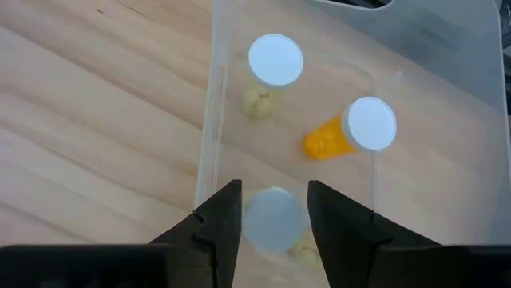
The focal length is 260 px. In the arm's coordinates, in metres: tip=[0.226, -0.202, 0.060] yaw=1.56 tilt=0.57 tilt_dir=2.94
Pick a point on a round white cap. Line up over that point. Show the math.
Round white cap: at (274, 217)
Where the gripper would land: (278, 189)
Gap right in the picture ≈ -0.003 m
Gap up in the picture ≈ -0.011 m
Picture right, in the arm's axes = (cos(yaw), sin(yaw)) = (cos(1.56), sin(1.56)) = (0.011, 1.000)
Picture up, in the arm's axes = (-sin(yaw), cos(yaw)) = (-1.000, 0.011)
Move = gap right · picture right + gap up · picture up = -0.003 · (0.011, 1.000) + (-0.011) · (-1.000, 0.011) = (0.011, -0.003) m
Target = tip + move = (0.226, -0.202) + (0.011, -0.003) = (0.237, -0.205) m
Length of the move = √(0.011² + (-0.003)²) = 0.011 m
Lined up to begin with (within 0.02 m)? 0.011 < 0.02, so yes
